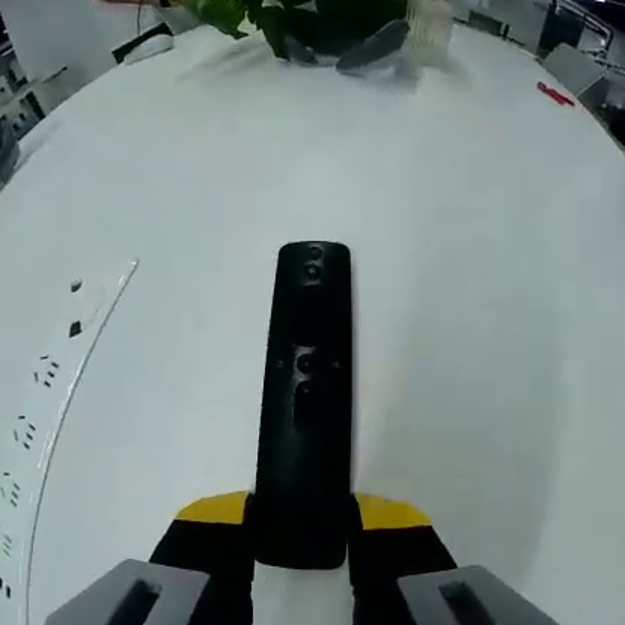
Question: please estimate depth for the long black remote
Give it in mm.
Answer: roughly 103 millimeters

Question: The long black remote: how wide? Give it in mm.
Answer: roughly 35 millimeters

